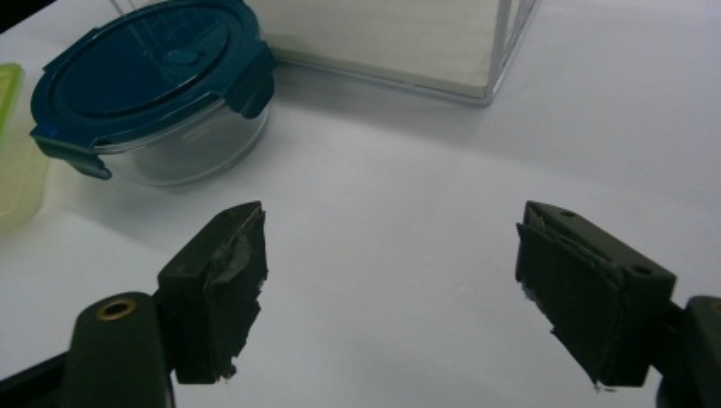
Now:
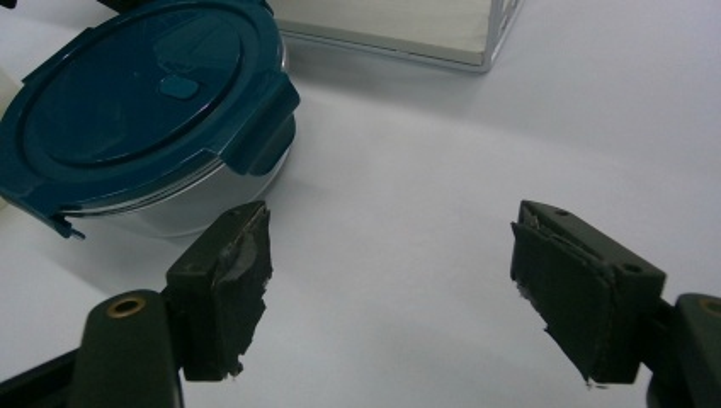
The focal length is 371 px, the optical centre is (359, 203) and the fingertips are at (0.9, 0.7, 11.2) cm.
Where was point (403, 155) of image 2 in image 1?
[404, 178]
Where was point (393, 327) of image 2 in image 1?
[393, 333]
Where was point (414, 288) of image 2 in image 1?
[414, 296]
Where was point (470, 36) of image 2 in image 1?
[472, 72]
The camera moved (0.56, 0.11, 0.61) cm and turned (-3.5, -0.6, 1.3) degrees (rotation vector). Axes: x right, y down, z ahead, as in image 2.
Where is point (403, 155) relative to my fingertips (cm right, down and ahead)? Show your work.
Same point in image 1: (404, 178)
Lens distortion: small
With the camera's turn undone = (404, 178) rotated by (3.5, 0.6, -1.3) degrees = (407, 154)
Shift in x = 407 - 403 = 4 px, too small to triangulate
Estimated depth ≈ 21.9 cm
Right of the camera = (x - centre x) · depth / focal length = (403 - 359) · 21.9 / 371 = 2.6 cm
Down from the camera = (y - centre y) · depth / focal length = (155 - 203) · 21.9 / 371 = -2.8 cm
Offset = (right, down, depth) - fingertips = (2.6, -2.8, 21.9) - (0.9, 0.7, 11.2) = (1.7, -3.5, 10.7) cm
If I closed now, would that point be between the fingertips? no
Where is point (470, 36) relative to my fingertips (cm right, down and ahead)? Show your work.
Same point in image 1: (472, 72)
Lens distortion: small
With the camera's turn undone = (472, 72) rotated by (3.5, 0.6, -1.3) degrees = (476, 43)
Shift in y = 43 - 36 = 7 px, too small to triangulate
Estimated depth ≈ 23.9 cm
Right of the camera ≈ 7.2 cm
Down from the camera ≈ -10.9 cm
Offset = (right, down, depth) - fingertips = (7.2, -10.9, 23.9) - (0.9, 0.7, 11.2) = (6.3, -11.6, 12.7) cm
If I closed now, would that point be between the fingertips? no
